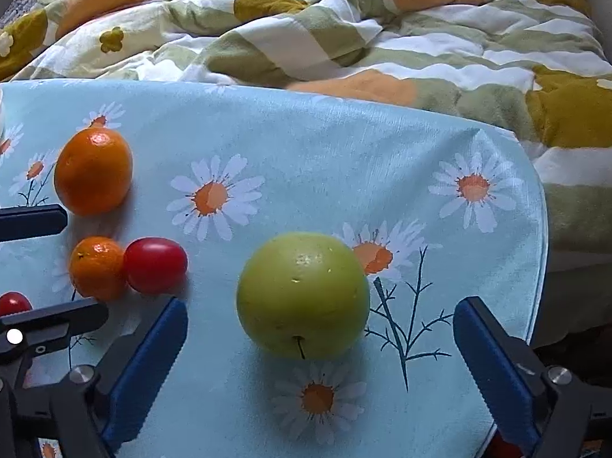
How wide does the hand have to open to take the green apple in cm? Approx. 5.1 centimeters.
Between the small mandarin at (x=97, y=268) and the rumpled quilted bed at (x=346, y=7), what's the distance in cm? Approx. 54.7 centimeters.
Tell me which of the rumpled quilted bed and the small mandarin sits nearer to the lens. The small mandarin.
